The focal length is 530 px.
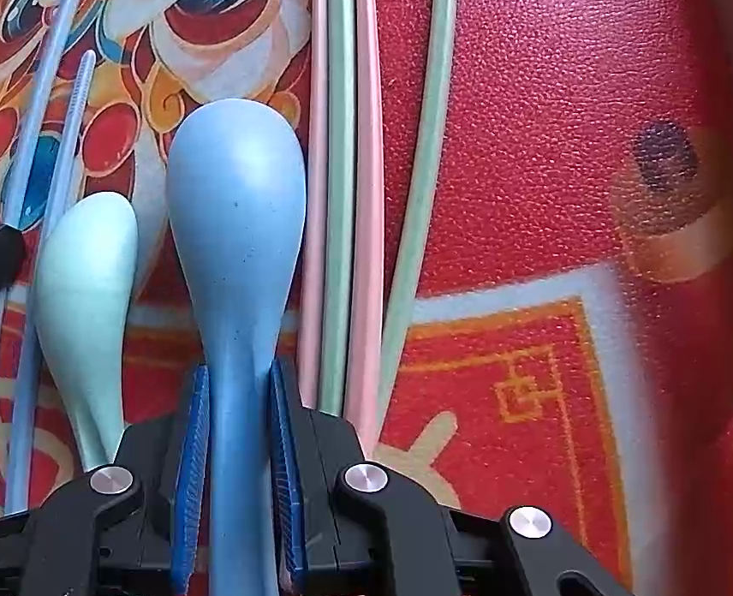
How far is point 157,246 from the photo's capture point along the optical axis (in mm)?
146

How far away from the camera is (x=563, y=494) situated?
0.12 meters

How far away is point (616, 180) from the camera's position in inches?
4.95

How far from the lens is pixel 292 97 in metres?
0.15

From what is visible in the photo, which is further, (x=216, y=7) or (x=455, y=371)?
(x=216, y=7)

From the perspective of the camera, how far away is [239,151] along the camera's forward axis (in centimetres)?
12.3

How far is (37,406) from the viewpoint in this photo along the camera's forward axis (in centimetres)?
14.3

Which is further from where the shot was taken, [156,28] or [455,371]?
[156,28]

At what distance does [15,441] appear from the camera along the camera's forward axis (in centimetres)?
13.7

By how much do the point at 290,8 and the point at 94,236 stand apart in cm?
9.7

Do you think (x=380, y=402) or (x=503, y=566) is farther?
(x=380, y=402)

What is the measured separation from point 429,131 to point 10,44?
0.650 ft

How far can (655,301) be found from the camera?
11.9 cm

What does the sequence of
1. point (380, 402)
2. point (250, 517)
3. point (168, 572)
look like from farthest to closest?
point (380, 402) > point (250, 517) > point (168, 572)

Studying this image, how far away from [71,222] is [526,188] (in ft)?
0.42

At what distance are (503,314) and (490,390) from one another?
0.02 meters

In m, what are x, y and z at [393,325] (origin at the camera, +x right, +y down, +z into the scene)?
(0.007, 0.007, 0.127)

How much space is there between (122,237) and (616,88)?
0.488 feet

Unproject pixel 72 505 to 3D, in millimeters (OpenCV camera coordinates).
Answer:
(-42, 33, 67)

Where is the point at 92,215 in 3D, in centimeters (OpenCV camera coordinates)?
(-8.0, -2.4, 13.9)

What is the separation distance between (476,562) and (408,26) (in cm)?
14.0

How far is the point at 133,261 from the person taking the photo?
141mm

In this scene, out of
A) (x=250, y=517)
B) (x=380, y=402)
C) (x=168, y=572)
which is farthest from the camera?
(x=380, y=402)
